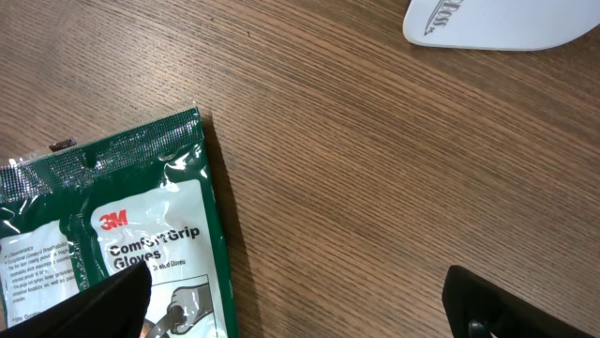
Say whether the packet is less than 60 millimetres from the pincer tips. no
